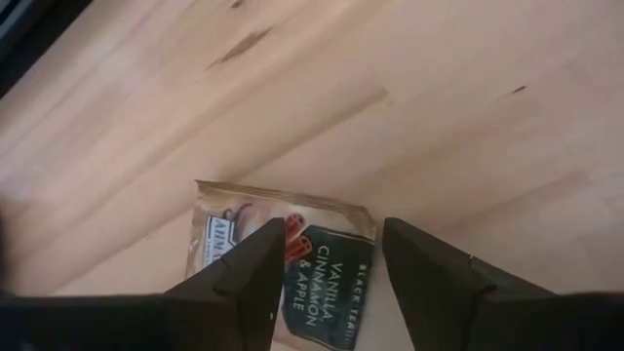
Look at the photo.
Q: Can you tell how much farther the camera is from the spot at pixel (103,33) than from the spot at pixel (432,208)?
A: ~6.3 centimetres
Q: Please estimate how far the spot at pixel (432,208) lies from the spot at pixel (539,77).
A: ~5.0 centimetres
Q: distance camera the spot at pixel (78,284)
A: ~17.2 centimetres
